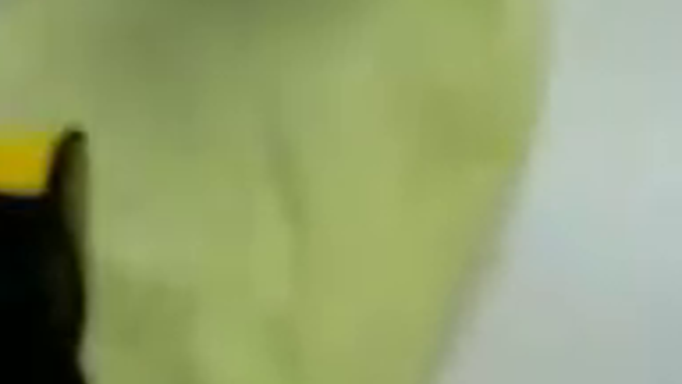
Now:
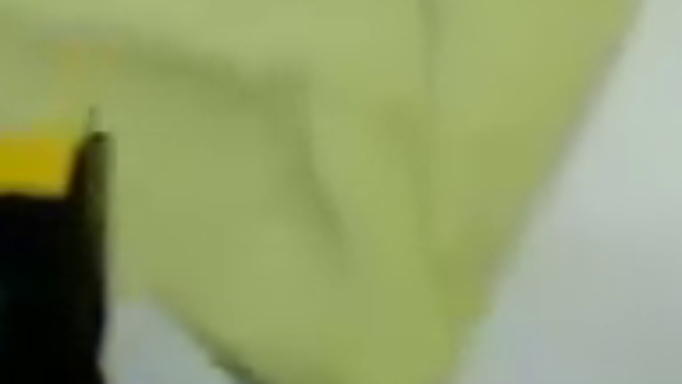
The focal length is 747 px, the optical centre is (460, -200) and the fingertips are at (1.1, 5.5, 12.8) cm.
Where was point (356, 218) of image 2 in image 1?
out of view
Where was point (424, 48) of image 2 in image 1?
[295, 252]
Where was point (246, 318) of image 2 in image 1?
out of view
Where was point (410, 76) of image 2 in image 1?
[284, 288]
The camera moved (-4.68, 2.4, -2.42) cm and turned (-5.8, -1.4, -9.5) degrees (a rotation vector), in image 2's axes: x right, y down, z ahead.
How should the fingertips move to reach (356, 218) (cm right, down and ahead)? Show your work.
In image 1: out of view, so can't triangulate
Depth by eye: about 16.2 cm
Right of the camera: about -2.6 cm
Down from the camera: about 10.3 cm
From the fingertips = (right, down, depth) - fingertips = (-2.6, 10.3, 16.2) - (1.1, 5.5, 12.8) = (-3.7, 4.8, 3.4) cm
Between the fingers? no
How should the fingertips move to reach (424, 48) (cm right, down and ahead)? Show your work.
In image 1: (295, 252)
Lens distortion: too large to triangulate
Depth by eye: about 20.2 cm
Right of the camera: about -1.0 cm
Down from the camera: about 7.0 cm
From the fingertips = (right, down, depth) - fingertips = (-1.0, 7.0, 20.2) - (1.1, 5.5, 12.8) = (-2.1, 1.5, 7.4) cm
Between the fingers? no
